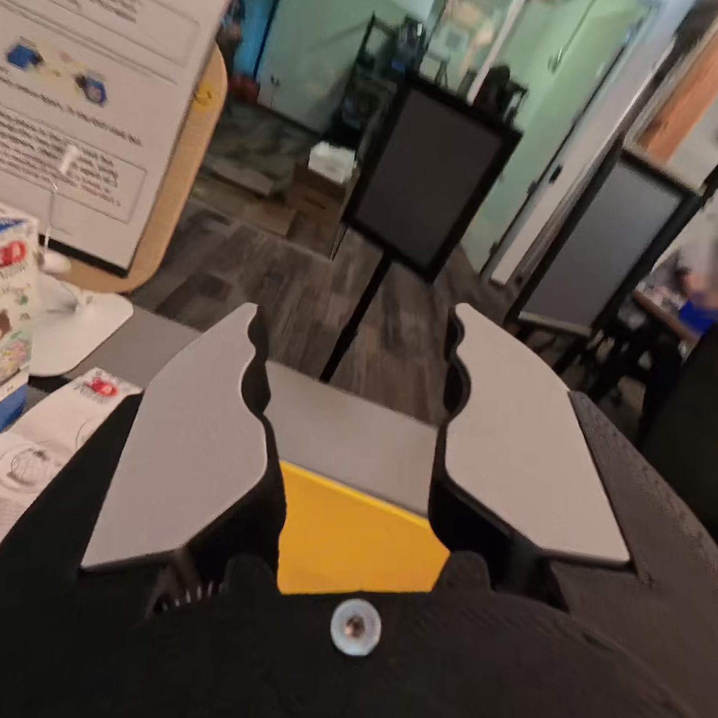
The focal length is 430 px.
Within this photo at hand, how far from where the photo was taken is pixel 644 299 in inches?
81.05

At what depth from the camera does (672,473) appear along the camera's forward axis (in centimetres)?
97.9

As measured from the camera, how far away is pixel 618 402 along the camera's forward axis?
309.9 centimetres

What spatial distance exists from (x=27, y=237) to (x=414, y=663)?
348 millimetres

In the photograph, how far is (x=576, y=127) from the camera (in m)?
3.45

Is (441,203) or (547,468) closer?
(547,468)

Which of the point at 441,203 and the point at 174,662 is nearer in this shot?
the point at 174,662

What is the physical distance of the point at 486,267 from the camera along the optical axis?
13.841 feet

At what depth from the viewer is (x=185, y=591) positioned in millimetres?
67

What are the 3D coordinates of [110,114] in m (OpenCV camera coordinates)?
(-0.196, -0.195, 0.326)

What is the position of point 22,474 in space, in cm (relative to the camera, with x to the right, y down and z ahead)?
(-26.4, 8.9, 34.5)

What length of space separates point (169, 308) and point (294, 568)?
1.59m

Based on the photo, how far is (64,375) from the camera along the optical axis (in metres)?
0.44

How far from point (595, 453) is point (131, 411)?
0.09 m

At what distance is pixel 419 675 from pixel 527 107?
493.9 cm

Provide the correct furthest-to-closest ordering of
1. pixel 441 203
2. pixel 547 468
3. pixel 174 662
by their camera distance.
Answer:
pixel 441 203 → pixel 547 468 → pixel 174 662

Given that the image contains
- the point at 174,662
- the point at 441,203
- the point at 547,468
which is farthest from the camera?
the point at 441,203

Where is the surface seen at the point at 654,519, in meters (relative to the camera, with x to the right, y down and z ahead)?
(0.046, 0.024, 0.068)

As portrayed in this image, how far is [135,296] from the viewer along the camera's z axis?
1.71 meters

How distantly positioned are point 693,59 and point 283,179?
301.3 centimetres

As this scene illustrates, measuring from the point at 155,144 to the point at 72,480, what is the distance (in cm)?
34.5

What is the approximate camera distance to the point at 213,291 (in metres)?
1.99

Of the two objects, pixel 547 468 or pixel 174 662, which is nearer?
pixel 174 662
